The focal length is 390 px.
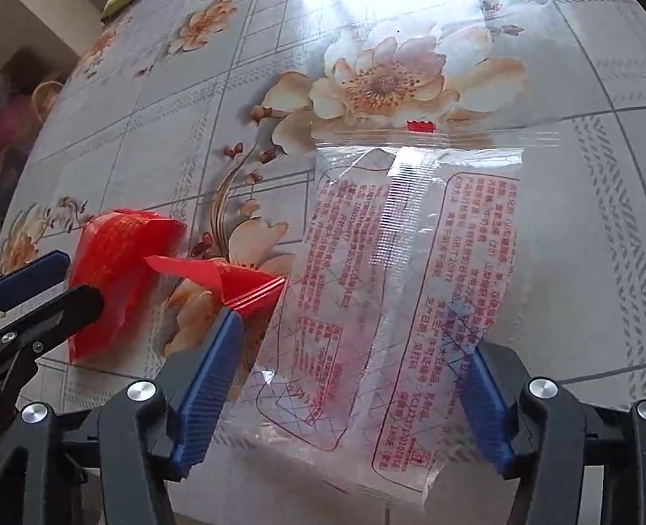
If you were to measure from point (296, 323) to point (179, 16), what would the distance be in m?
0.347

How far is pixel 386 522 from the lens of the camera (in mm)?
111

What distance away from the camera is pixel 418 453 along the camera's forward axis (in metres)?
0.100

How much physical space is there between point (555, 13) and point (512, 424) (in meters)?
0.189

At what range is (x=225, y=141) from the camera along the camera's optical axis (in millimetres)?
206

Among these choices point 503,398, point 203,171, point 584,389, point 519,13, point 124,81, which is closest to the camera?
point 503,398

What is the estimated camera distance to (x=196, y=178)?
20.6cm

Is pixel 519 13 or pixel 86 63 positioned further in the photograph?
pixel 86 63

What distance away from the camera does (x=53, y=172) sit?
30.9cm

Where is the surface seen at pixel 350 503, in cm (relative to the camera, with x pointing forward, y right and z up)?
(11.8, 0.9, -8.4)

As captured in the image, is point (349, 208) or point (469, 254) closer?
point (469, 254)

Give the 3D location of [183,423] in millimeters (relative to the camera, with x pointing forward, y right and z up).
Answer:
(73, -29, -34)

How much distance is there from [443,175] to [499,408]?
0.068 meters

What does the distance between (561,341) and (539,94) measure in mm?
100

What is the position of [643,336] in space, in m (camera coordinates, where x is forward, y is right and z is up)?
(0.093, 0.101, -0.027)

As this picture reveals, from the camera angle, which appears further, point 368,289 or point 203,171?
point 203,171

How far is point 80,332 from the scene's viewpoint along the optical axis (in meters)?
0.178

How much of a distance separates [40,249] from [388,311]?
303 millimetres

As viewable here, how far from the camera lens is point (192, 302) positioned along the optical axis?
0.177 meters

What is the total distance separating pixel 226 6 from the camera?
27.8 centimetres

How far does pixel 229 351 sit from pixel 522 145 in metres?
0.126

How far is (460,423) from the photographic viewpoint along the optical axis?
4.43 inches

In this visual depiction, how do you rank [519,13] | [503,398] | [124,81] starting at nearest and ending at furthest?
[503,398] → [519,13] → [124,81]
